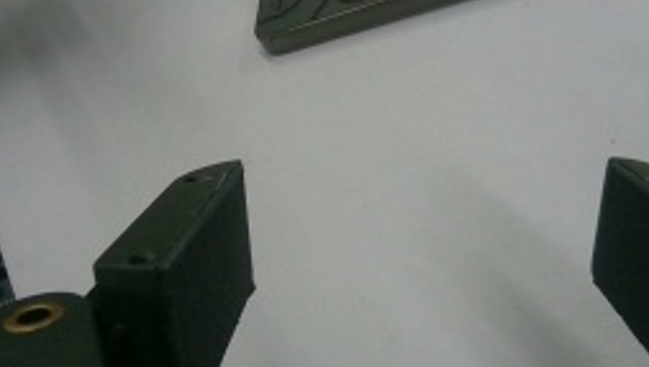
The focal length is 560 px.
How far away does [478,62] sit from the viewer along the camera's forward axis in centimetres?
20.0

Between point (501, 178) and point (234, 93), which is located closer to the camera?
point (501, 178)

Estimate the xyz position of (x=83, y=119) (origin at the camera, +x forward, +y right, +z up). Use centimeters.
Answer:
(29.1, -11.8, 3.1)

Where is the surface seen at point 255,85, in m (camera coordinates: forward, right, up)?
(0.247, -0.029, 0.042)

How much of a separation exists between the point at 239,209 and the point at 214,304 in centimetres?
2.0

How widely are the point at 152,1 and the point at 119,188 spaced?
0.435 ft

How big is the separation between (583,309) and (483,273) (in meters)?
0.029

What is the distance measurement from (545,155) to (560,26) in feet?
0.183

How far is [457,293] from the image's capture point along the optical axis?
0.508 ft

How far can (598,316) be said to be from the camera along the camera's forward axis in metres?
0.134

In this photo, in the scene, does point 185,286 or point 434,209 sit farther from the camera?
point 434,209

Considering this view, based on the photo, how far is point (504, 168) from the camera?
17.1cm

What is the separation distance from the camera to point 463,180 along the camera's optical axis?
175mm

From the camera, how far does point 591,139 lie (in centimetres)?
16.3

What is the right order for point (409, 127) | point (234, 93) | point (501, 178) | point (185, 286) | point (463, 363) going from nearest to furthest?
point (185, 286)
point (463, 363)
point (501, 178)
point (409, 127)
point (234, 93)

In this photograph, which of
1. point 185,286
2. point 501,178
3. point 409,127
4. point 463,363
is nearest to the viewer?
point 185,286

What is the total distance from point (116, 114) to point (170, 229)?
217 millimetres

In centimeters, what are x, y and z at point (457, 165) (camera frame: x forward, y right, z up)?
(17.9, 4.4, 0.6)

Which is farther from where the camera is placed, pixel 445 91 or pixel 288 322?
pixel 445 91

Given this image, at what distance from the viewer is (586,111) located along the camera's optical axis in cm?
16.9

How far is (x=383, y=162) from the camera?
193 millimetres

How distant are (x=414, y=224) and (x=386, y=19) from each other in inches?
3.87

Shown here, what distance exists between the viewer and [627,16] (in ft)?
0.599
